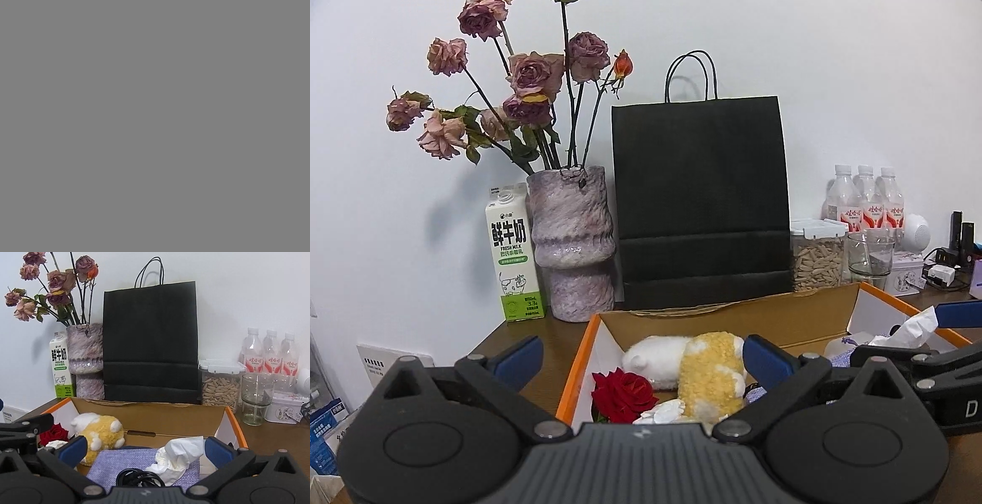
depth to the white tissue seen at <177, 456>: 154 millimetres
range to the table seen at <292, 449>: 262 millimetres
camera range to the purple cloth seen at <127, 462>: 213 millimetres
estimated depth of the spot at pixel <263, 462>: 73 millimetres
